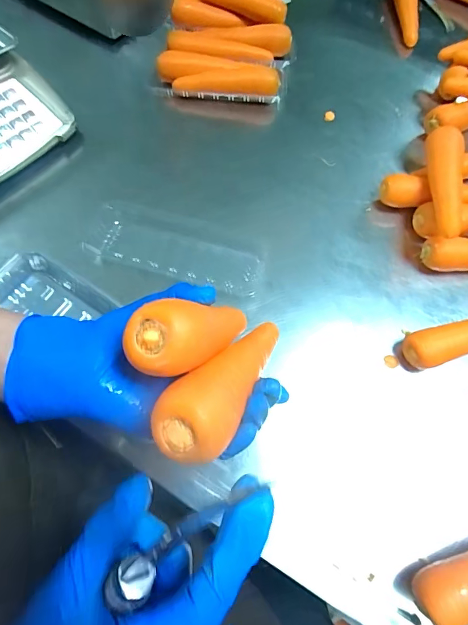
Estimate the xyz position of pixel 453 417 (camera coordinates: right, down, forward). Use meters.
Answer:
(0.258, 0.121, 0.481)

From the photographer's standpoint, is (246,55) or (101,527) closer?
(101,527)

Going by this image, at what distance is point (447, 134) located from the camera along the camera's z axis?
0.525 metres

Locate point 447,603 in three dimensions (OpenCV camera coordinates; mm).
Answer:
(182, 246, 362)

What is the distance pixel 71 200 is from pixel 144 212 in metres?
0.108

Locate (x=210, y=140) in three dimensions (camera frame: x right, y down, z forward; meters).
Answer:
(-0.038, -0.281, 0.619)

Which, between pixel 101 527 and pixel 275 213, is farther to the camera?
pixel 275 213

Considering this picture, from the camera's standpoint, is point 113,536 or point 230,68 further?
point 230,68

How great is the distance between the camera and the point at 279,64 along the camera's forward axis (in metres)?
0.665

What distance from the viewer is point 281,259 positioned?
525mm

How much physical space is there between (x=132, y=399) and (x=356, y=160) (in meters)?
0.529

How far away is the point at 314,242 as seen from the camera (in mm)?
539

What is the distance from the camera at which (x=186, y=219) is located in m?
0.549

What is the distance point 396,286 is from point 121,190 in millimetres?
405

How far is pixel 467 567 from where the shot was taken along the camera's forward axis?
37.2cm

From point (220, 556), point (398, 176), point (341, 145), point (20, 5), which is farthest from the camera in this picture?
point (20, 5)

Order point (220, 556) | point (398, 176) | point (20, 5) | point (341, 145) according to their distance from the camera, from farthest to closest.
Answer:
point (20, 5)
point (341, 145)
point (398, 176)
point (220, 556)

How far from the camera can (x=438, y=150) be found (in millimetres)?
512

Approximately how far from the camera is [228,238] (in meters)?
0.537

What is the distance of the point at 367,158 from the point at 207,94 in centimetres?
28.2

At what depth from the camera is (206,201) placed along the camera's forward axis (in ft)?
1.845

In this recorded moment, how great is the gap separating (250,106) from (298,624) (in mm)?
705

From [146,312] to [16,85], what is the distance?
53.4 cm
